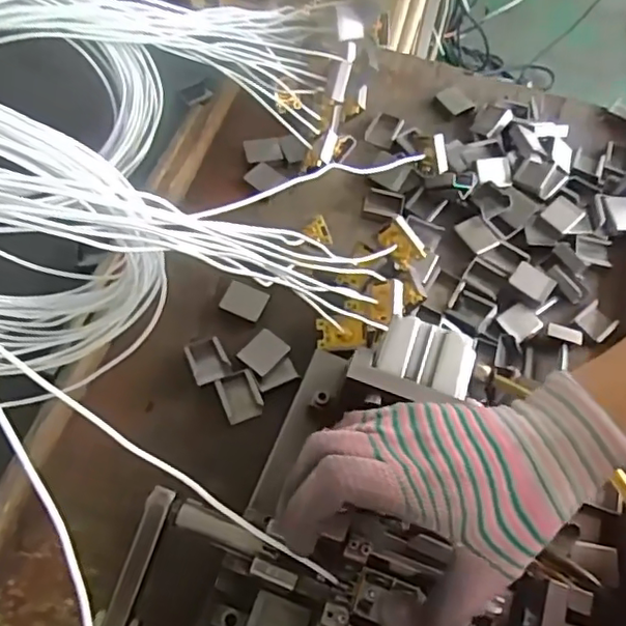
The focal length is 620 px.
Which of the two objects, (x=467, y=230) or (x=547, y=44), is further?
(x=547, y=44)

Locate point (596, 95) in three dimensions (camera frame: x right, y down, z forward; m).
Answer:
(0.791, -0.606, 1.723)

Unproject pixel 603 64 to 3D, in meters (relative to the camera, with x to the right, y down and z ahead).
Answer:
(0.829, -0.707, 1.760)

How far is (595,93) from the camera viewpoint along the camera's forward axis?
5.658 ft

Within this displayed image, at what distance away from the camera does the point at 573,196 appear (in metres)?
0.538

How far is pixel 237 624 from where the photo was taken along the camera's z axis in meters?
0.354

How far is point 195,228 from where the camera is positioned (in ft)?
1.120

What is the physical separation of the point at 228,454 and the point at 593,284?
0.322 metres

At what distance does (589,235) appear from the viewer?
52.6 cm

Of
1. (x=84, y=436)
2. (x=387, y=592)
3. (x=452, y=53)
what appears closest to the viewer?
(x=387, y=592)

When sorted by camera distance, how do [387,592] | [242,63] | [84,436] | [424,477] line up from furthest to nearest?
[242,63], [84,436], [387,592], [424,477]

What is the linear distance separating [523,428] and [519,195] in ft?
0.930

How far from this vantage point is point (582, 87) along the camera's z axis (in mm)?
1727

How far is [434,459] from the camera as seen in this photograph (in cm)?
28.6

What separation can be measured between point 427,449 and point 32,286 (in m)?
0.304

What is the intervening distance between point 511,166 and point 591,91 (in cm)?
141.5

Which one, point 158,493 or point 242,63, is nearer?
point 158,493

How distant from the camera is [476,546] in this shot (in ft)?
0.933

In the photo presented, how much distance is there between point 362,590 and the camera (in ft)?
1.049

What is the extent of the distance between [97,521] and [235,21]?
383 millimetres

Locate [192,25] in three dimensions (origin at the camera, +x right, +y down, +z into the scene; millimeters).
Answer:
(-93, -222, 476)

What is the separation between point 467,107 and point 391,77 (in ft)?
0.271

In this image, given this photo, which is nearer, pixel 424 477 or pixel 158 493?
pixel 424 477
